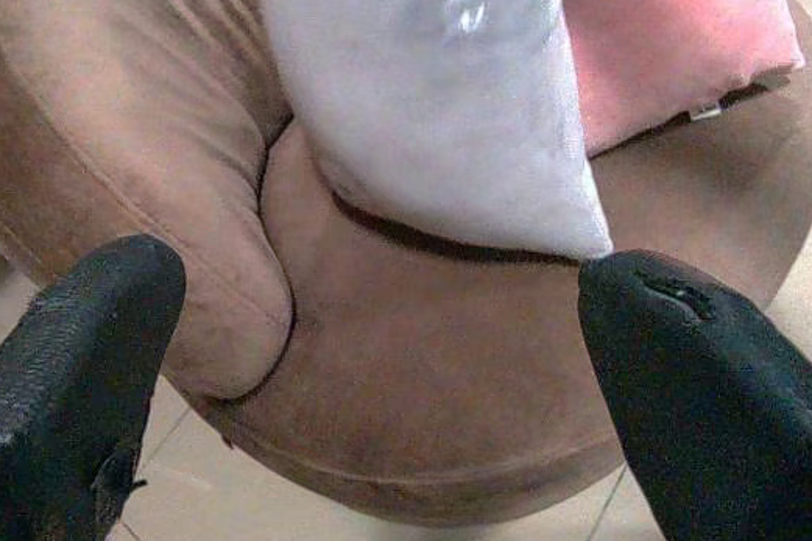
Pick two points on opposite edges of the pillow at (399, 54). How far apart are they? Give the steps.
Real size ~ 18.1 cm
Opposite edges: (279, 67), (567, 36)
Size in the image = sqrt((567 - 279)**2 + (67 - 36)**2) = 290 px
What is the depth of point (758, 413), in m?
0.066
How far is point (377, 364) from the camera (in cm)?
51.9
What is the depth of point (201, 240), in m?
0.452
